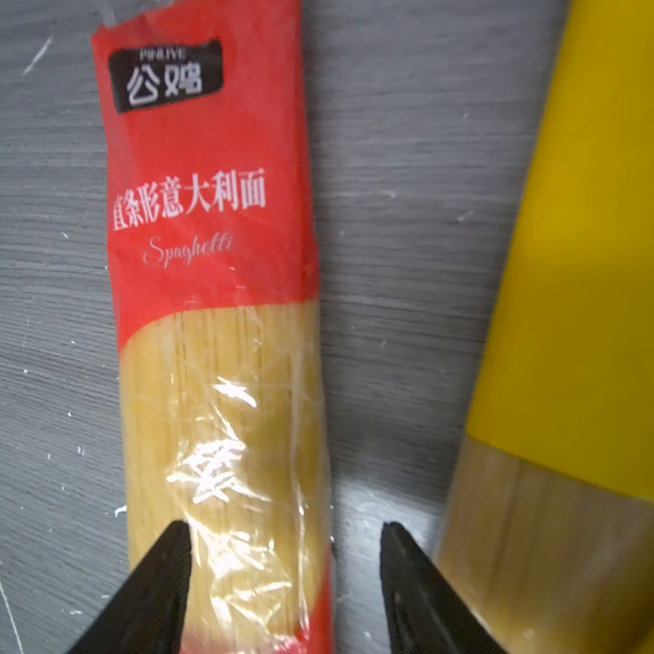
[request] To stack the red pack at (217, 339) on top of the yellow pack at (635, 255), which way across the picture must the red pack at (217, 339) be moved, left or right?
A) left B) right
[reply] B
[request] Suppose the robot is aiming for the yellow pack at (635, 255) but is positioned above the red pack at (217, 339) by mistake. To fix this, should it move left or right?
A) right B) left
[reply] A
